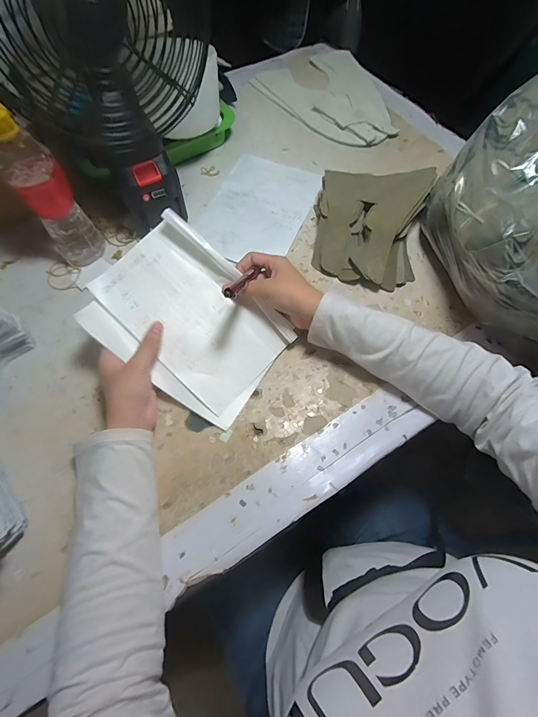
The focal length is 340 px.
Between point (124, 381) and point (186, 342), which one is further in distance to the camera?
point (186, 342)

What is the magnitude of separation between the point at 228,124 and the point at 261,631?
0.765 metres

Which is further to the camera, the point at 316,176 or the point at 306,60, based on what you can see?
the point at 306,60

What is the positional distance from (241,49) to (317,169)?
1.005 metres

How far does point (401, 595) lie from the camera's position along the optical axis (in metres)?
0.312

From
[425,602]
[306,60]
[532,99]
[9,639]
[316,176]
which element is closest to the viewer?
[425,602]

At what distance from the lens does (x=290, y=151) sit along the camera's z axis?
579mm

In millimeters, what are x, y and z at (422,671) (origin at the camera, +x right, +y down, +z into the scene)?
(89, 182, 199)

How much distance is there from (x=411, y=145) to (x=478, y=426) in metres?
0.490

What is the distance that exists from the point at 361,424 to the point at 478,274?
0.195m

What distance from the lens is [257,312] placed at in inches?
16.08

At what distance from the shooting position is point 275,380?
1.332 feet

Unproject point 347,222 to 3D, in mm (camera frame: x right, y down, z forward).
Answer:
(105, -182, 461)

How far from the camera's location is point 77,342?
423 millimetres

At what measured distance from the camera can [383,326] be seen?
361 millimetres

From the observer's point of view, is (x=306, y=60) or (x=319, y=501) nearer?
(x=319, y=501)

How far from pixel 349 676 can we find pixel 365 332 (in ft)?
0.907

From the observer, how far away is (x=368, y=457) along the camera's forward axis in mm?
365

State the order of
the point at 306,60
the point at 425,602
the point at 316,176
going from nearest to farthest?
1. the point at 425,602
2. the point at 316,176
3. the point at 306,60

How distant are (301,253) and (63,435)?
376 millimetres

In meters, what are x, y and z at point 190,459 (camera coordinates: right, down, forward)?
(-0.085, 0.108, 0.369)

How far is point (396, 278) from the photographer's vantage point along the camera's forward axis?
45.2cm

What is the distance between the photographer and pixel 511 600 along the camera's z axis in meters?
0.204
